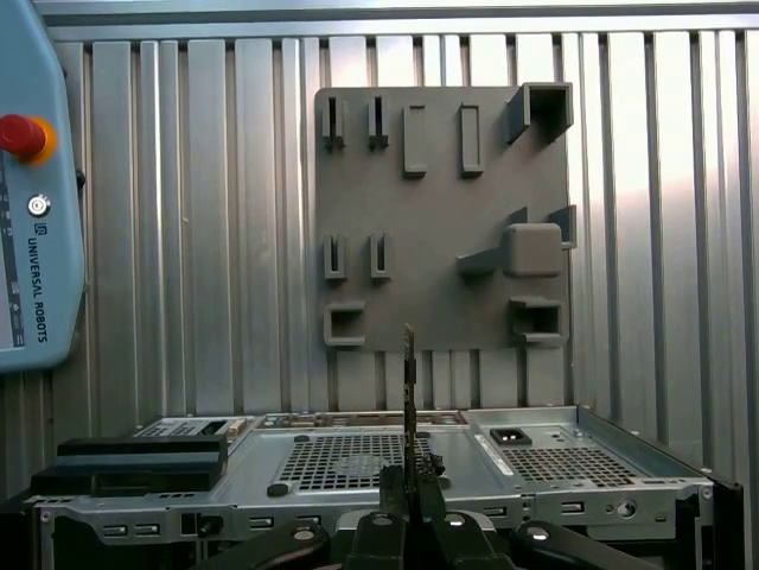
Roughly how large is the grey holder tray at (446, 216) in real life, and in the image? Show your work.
Physical size ≈ 21.4 cm
Edges: (442, 88), (448, 348)
Apparent size = sqrt((448 - 442)^2 + (348 - 88)^2) = 260 px
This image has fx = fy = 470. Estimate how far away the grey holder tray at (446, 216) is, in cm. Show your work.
Depth = focal length * physical size / apparent size = 470 * 21.4 / 260 = 38.7 cm
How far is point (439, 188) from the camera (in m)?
0.385
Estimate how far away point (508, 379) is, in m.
0.391
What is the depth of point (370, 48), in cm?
39.6
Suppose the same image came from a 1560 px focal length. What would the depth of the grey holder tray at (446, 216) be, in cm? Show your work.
Depth = focal length * physical size / apparent size = 1560 * 21.4 / 260 = 128.4 cm
